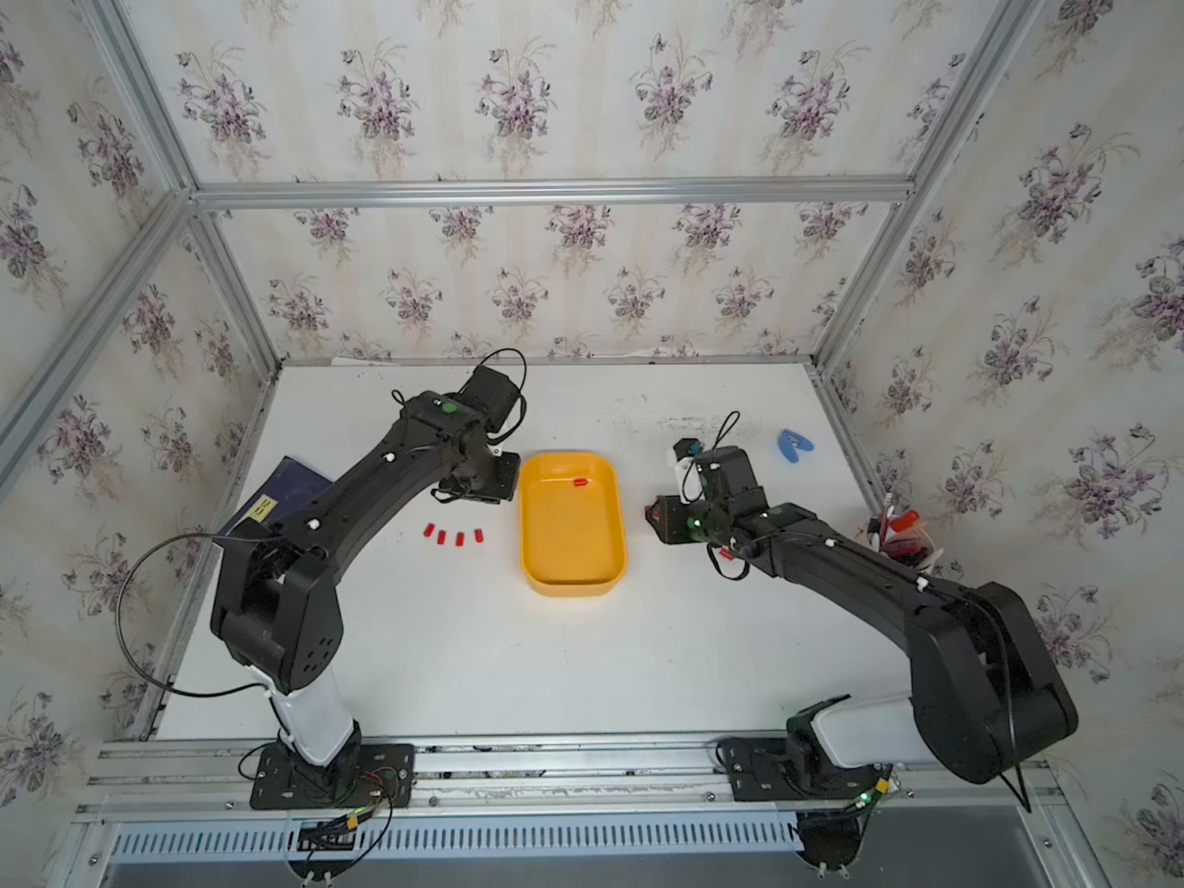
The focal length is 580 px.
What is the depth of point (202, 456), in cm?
102.3
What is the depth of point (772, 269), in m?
1.12
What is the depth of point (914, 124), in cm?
90.7
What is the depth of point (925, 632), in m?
0.44
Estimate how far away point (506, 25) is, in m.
0.81
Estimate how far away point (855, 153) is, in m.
0.95
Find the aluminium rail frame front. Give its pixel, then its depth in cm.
(651, 812), 72.7 cm
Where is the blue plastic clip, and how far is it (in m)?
(787, 439), 1.084 m
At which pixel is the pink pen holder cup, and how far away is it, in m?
(906, 538), 0.861 m
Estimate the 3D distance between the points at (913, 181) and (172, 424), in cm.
127.6
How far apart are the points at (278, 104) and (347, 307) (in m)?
0.38
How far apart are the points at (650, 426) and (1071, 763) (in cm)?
72.8
